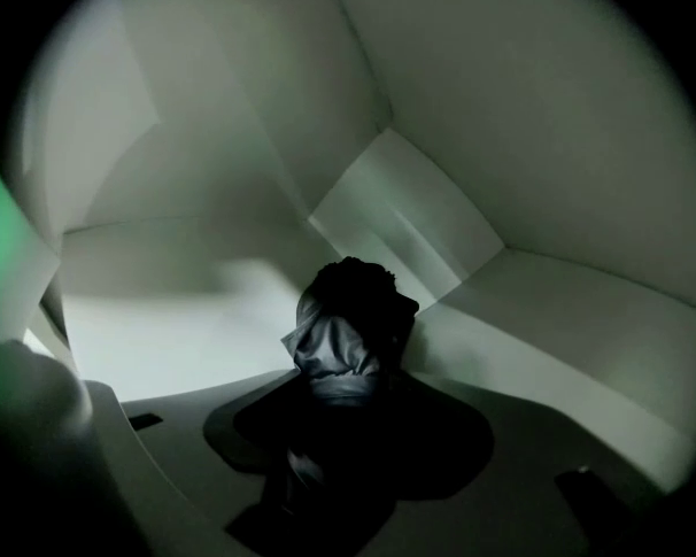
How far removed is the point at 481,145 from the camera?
12.3 centimetres

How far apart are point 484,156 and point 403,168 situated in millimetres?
135

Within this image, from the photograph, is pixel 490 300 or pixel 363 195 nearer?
pixel 490 300

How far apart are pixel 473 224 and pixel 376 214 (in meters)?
0.16

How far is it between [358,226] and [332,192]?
81 mm

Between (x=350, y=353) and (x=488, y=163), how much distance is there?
230 millimetres

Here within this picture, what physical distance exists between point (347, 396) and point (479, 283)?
9.77 inches

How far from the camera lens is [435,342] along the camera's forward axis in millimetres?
202

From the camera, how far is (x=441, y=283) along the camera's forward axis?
27.9cm

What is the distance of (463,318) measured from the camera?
196 mm

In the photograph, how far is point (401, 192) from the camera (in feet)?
0.86

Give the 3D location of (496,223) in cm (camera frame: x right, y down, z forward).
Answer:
(22.5, -8.5, 21.0)

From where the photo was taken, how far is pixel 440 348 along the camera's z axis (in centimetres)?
18.5

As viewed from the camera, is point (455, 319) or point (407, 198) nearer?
point (455, 319)

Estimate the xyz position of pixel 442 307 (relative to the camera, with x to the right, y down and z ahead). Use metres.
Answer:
(0.155, 0.046, 0.260)

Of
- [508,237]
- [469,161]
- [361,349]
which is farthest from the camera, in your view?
[508,237]

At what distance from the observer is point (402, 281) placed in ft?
0.99

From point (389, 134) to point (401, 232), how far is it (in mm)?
168

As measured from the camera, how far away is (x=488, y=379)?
10.3 cm

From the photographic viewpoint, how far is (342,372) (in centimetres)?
8.8

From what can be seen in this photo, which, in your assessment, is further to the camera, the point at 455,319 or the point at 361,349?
the point at 455,319

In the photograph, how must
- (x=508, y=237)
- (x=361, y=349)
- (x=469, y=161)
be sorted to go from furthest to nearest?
(x=508, y=237) > (x=469, y=161) > (x=361, y=349)

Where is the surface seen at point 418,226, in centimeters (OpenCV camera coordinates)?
(11.6, -8.5, 26.7)
